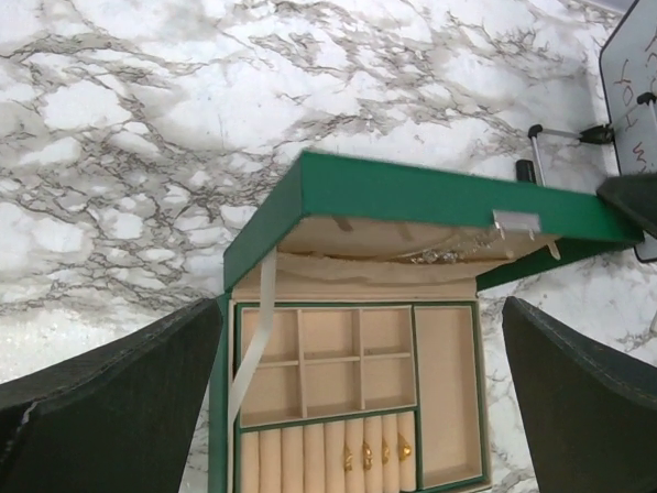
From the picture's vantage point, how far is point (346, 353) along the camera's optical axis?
0.385m

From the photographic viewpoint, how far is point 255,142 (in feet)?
1.438

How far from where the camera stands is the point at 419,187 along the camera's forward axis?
22.1 cm

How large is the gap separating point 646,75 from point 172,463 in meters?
0.607

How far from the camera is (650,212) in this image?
0.841 ft

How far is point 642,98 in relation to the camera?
0.502 metres

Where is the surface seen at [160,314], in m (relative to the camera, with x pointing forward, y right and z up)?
(0.384, -0.128, -0.052)

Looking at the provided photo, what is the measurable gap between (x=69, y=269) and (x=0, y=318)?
0.051 metres

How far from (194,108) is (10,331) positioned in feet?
0.712

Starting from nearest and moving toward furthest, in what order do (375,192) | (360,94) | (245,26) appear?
1. (375,192)
2. (245,26)
3. (360,94)

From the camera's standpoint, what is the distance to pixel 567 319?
1.797 feet

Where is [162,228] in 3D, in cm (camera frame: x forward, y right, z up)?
(39.6, -13.0, 1.4)

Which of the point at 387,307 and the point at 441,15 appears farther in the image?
the point at 441,15

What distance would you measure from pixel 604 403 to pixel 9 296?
0.381 metres

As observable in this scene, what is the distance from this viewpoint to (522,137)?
0.573 metres

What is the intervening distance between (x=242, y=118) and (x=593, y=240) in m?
0.310

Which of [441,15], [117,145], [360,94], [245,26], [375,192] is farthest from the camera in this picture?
[441,15]

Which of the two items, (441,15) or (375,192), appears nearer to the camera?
(375,192)

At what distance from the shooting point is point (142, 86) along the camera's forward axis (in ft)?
1.347

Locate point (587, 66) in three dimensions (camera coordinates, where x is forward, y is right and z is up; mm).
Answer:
(652, 376, 263)

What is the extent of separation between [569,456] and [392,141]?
0.432 m

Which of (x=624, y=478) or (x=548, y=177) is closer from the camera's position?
(x=624, y=478)

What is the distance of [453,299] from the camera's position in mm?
422
